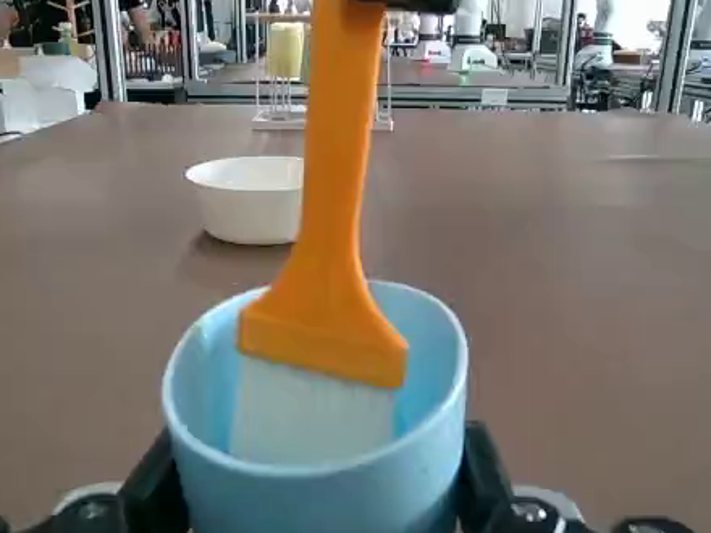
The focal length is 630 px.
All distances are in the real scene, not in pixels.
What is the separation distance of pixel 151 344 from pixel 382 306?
0.201 meters

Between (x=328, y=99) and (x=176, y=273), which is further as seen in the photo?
(x=176, y=273)

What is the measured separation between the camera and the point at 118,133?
38.04 inches

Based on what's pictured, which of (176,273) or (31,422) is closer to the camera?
(31,422)

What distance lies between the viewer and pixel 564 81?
2.206 m

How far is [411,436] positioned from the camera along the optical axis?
10.8cm

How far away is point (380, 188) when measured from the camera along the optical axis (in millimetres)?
645

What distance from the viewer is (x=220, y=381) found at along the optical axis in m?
0.149

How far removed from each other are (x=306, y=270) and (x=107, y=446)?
16.1cm

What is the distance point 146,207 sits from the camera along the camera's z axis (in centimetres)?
56.6

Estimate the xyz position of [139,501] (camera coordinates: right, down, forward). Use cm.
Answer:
(-3.8, 4.2, 11.3)

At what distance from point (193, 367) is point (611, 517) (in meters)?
0.155

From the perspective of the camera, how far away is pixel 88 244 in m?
0.467

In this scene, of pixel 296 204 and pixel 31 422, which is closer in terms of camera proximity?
pixel 31 422

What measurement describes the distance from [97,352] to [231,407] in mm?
188

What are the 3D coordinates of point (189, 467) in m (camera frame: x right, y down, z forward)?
(-0.029, 0.036, 0.113)

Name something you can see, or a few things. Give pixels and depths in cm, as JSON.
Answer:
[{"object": "cup", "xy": [319, 475], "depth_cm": 10.3}, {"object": "orange brush", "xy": [328, 217], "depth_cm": 12.2}]

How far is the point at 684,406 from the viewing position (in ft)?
0.902
